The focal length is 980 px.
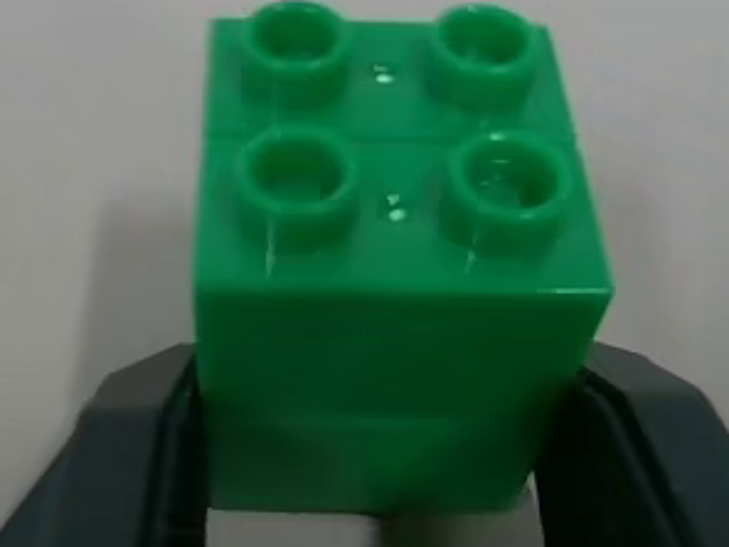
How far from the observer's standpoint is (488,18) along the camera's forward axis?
0.095 metres

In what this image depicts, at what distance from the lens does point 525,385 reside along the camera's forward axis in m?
0.089

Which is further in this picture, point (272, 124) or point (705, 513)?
point (272, 124)

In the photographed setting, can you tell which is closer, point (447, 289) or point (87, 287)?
point (447, 289)

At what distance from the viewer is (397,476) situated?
3.88 inches

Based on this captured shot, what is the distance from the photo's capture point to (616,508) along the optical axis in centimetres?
7.7

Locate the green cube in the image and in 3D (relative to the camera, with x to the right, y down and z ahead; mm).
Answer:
[392,259], at (2, -1, 81)

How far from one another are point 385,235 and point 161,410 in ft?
0.079

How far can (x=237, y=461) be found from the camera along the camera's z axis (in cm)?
9.8

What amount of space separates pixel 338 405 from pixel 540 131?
3.1cm

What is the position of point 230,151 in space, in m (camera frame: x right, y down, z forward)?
(-0.012, -0.011, 0.088)

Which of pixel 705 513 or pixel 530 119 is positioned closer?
pixel 705 513

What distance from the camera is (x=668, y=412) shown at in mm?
79

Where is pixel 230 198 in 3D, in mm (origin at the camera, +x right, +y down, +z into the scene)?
(-12, -6, 84)

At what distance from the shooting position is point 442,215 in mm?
83

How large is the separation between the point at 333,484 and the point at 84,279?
0.040m

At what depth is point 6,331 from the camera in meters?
0.106
